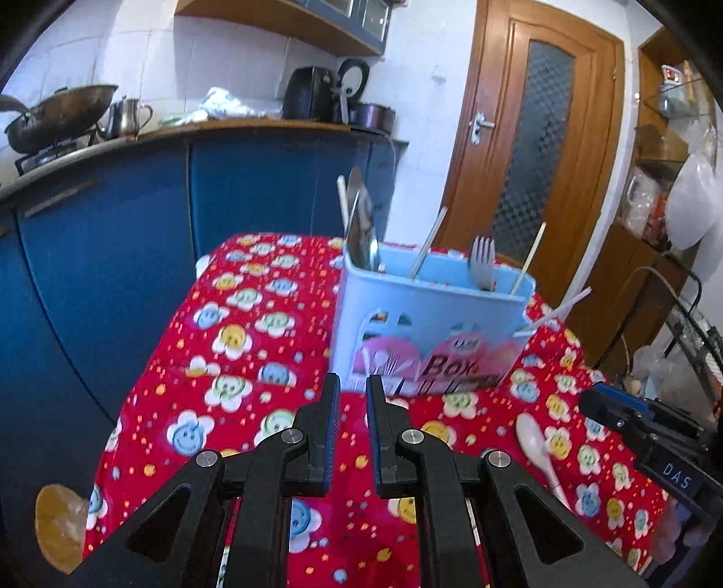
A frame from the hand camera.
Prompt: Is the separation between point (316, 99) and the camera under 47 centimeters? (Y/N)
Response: N

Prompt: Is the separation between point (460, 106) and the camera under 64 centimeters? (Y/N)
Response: N

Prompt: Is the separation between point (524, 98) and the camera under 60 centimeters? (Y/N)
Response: N

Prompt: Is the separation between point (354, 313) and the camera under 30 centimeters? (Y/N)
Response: Y

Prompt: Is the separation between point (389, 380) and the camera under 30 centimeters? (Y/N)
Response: Y

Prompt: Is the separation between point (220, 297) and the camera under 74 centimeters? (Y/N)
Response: Y

